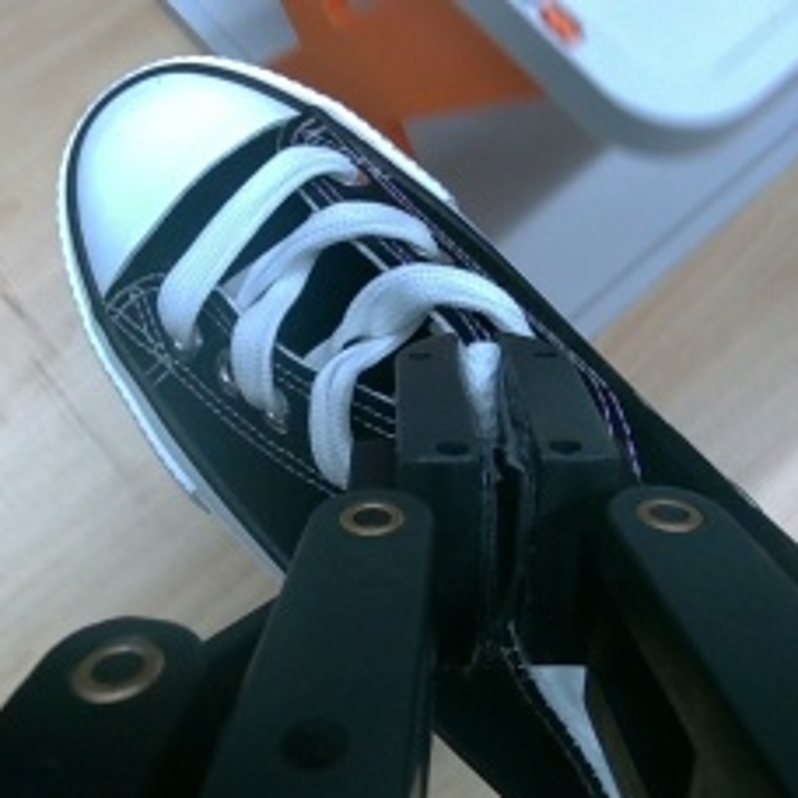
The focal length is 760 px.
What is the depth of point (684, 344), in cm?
31.1
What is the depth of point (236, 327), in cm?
15.4
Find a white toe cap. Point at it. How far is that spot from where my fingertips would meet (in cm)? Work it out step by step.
Where the fingertips would meet: at (460, 387), depth ≈ 10.8 cm
White toe cap: at (159, 194), depth ≈ 16.3 cm
Forward = object depth − fingertip depth = 16.3 − 10.8 = 5.5 cm
Right of the fingertips ≈ -6.2 cm
Down from the fingertips ≈ -4.4 cm
Distance = √(forward² + right² + down²) = √(5.5² + (-6.2)² + (-4.4)²) = 9.4 cm
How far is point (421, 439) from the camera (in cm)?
9.2
